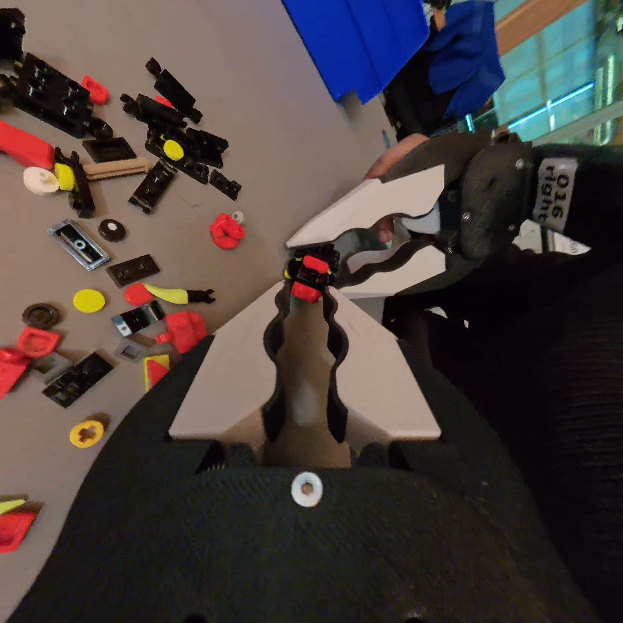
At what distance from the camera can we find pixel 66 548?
1.80 inches

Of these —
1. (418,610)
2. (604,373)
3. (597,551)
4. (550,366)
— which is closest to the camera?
(418,610)

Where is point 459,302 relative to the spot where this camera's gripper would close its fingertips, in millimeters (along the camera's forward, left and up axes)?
(231, -217, -1)

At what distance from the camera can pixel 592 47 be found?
3.707 m

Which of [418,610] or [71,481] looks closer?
[418,610]

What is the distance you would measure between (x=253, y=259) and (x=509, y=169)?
0.167 m

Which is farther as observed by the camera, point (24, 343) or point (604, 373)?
point (604, 373)

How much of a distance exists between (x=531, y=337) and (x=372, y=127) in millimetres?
356

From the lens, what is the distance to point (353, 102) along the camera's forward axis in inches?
13.88

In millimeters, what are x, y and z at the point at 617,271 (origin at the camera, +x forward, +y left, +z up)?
(239, -280, 37)

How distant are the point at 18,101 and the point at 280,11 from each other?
265mm

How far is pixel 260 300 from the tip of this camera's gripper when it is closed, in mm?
45

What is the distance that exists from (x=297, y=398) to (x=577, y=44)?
257.60 inches

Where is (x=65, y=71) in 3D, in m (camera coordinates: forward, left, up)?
(0.097, 0.092, 0.089)

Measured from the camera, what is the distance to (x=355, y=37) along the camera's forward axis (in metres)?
0.248

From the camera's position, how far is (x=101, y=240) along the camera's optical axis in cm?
9.5

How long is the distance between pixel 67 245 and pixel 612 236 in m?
0.227

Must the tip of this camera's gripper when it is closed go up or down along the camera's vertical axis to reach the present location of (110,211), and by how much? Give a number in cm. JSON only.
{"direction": "up", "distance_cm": 2.4}

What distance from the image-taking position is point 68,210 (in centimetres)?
9.0

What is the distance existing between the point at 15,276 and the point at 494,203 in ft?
0.769

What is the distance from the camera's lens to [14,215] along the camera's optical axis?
7.9 centimetres

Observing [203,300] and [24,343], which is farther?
[203,300]

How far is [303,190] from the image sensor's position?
211mm

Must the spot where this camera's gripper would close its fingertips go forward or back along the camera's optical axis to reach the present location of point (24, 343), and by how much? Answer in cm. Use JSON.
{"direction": "back", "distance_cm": 7.8}

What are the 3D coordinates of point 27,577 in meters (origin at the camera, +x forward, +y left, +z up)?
(0.068, 0.074, -0.069)

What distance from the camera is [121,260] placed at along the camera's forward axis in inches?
3.92

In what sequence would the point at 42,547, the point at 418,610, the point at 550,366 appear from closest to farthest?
1. the point at 418,610
2. the point at 42,547
3. the point at 550,366
